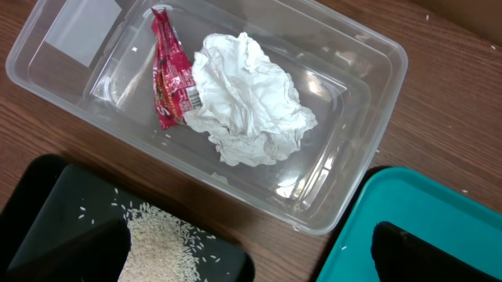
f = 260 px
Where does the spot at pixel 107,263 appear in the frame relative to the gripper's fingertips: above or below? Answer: below
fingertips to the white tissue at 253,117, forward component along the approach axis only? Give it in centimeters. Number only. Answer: 20.0
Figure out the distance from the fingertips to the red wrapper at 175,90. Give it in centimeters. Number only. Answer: 23.9
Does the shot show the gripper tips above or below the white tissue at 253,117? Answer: below
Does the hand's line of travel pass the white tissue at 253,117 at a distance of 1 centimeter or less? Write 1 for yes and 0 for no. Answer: 0
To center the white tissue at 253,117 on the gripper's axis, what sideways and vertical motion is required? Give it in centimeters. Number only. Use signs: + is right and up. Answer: (0.2, -2.9)
